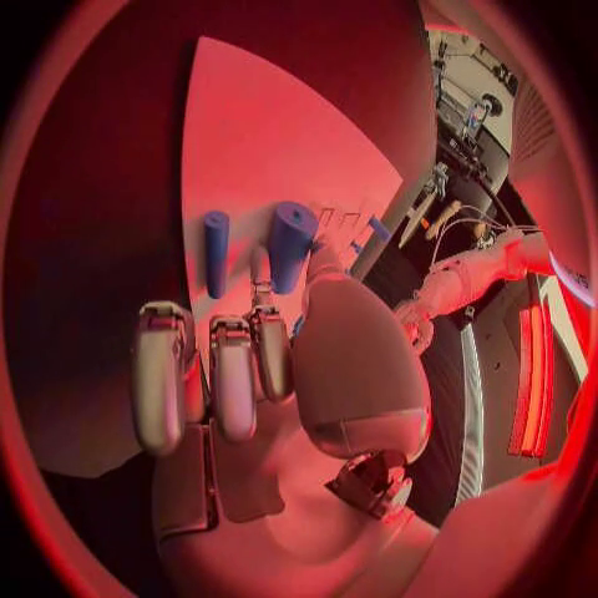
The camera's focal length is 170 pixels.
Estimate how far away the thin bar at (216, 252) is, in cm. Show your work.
Real size ≈ 4.8 cm
Edges: (216, 211), (216, 298)
Size in pixels = 298 - 211 = 87 px
Distance = focal length · real size / size in pixels = 170 · 4.8 / 87 = 9.4 cm
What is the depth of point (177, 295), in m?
0.107
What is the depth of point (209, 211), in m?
0.087
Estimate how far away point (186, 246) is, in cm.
8.9
